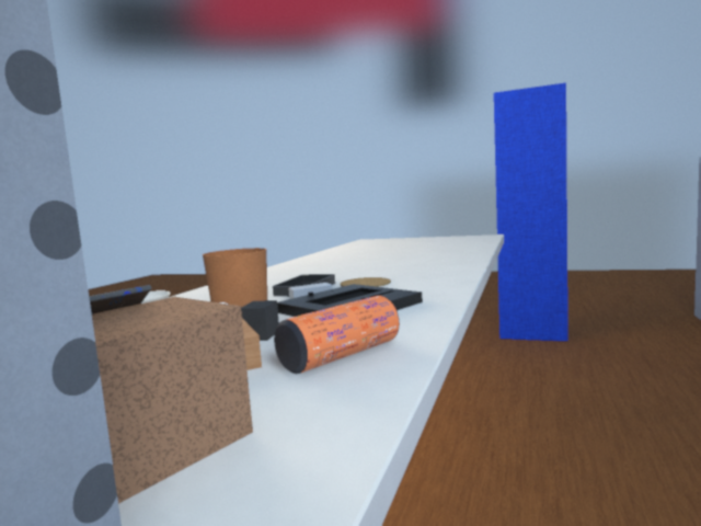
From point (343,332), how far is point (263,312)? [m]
0.144 m
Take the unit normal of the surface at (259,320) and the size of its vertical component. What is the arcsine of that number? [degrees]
0°
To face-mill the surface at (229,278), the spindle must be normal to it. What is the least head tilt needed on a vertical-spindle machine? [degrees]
86°
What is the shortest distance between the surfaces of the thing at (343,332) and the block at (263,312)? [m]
0.090 m
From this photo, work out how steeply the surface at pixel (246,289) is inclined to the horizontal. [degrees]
86°
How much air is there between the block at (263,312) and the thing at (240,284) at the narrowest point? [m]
0.042 m
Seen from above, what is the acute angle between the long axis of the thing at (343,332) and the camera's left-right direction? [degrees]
42°
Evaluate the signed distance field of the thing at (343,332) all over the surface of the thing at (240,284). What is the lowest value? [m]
0.181 m
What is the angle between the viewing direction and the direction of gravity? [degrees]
82°
